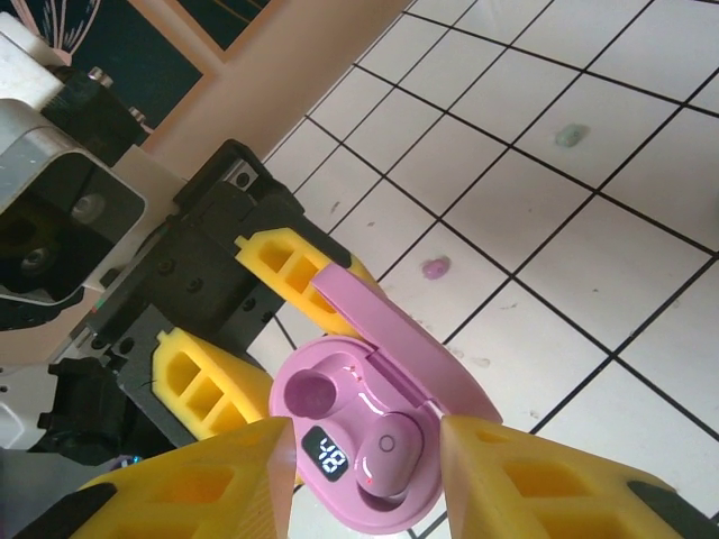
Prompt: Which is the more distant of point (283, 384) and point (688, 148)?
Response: point (688, 148)

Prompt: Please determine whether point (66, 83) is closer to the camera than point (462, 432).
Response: no

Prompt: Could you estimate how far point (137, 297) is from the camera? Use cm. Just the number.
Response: 15.5

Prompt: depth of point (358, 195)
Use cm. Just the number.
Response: 51.8

